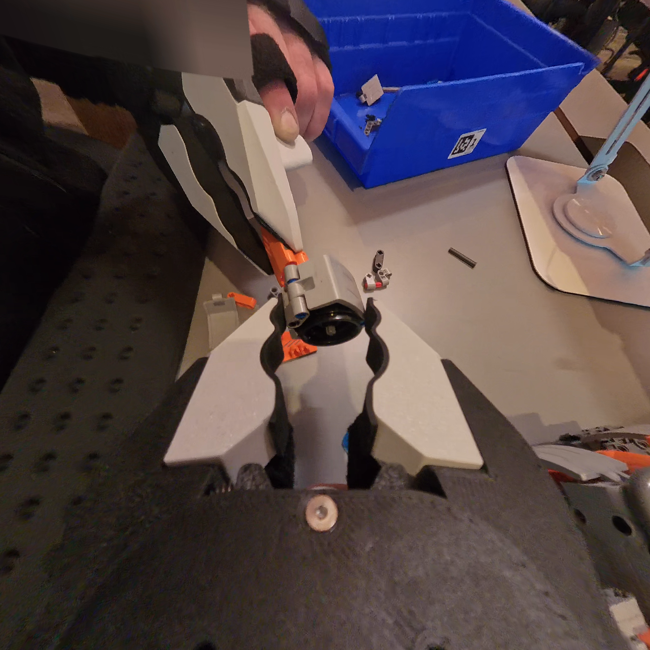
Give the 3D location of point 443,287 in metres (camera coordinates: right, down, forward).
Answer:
(0.117, -0.036, 0.268)

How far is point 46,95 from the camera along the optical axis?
2.970 feet

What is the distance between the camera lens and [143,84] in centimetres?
14.3

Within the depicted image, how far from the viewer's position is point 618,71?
216.8cm

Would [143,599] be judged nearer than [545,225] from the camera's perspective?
Yes

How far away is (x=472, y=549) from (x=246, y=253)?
148 mm

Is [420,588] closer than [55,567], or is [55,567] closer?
[420,588]

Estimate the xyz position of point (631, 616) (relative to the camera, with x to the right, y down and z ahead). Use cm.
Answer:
(9.9, 9.5, 8.8)

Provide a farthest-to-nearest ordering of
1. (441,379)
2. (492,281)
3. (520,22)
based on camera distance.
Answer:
1. (520,22)
2. (492,281)
3. (441,379)

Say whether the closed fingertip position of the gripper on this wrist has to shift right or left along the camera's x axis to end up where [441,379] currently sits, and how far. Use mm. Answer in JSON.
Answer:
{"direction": "right", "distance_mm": 35}

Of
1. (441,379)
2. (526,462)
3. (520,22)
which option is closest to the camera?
(526,462)

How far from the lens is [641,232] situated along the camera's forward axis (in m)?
0.34

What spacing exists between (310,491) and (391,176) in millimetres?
342

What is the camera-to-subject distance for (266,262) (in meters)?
0.15

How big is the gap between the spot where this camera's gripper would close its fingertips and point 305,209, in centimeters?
17.9

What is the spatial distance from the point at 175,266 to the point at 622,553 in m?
0.29

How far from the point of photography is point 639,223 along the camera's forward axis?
34.3cm

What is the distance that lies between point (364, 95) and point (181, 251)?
0.35 meters

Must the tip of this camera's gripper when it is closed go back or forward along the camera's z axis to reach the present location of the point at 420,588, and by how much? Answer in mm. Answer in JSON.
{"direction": "back", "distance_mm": 111}

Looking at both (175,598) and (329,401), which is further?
(329,401)

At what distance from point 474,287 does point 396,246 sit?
0.09m

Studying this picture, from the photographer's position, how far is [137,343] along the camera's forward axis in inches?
7.44

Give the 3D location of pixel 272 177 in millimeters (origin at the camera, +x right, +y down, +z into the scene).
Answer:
(-24, -67, 125)

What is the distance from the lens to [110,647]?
0.118ft

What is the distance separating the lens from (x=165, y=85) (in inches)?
5.61

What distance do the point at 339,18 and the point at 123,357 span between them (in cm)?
44.2

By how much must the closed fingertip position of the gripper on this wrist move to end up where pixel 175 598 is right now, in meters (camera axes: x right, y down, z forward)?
(-0.022, 0.055, -0.112)
